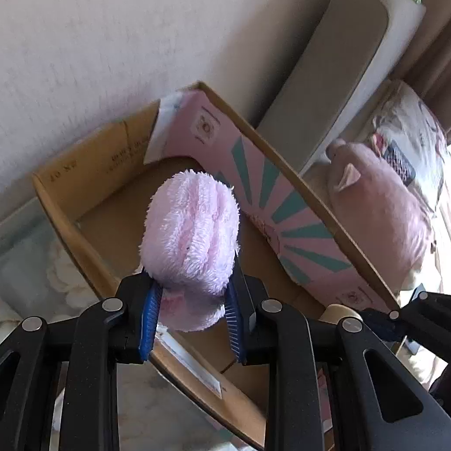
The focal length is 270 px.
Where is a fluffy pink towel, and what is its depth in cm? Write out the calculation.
Position in the image: (188, 244)
Edges: (142, 241), (234, 260)
Apparent span = √((234 - 142)² + (260 - 241)²) = 94 px
Physical span ≈ 3.7 cm
Distance from the camera = focal length · physical span / apparent span = 270 · 3.7 / 94 = 10.6 cm
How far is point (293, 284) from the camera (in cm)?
30.5
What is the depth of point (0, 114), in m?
0.15
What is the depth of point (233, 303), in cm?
8.8
